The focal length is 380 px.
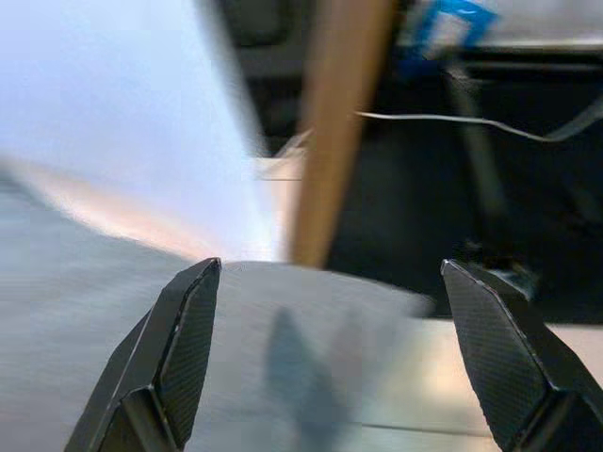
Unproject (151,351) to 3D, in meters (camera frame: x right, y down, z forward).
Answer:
(-0.029, 0.025, 0.074)

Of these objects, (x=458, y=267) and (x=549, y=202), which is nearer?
(x=458, y=267)

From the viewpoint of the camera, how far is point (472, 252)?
74.5 centimetres

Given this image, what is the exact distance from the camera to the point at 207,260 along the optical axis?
10.8 cm

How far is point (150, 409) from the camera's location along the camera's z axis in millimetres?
67

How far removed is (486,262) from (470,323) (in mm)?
696

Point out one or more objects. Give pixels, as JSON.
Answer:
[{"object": "pillow", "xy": [113, 329]}]

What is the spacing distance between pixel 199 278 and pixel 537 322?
0.08 m

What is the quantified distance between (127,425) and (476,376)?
78 mm

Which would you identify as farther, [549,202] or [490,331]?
[549,202]

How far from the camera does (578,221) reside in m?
0.82

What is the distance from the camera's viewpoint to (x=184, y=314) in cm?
8.1

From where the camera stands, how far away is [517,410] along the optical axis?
0.247 ft

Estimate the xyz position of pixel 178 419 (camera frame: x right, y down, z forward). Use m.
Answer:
(-0.024, 0.039, 0.076)

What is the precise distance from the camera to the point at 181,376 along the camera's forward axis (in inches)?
3.03

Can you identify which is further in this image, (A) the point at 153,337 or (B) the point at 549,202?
(B) the point at 549,202

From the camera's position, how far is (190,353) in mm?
82
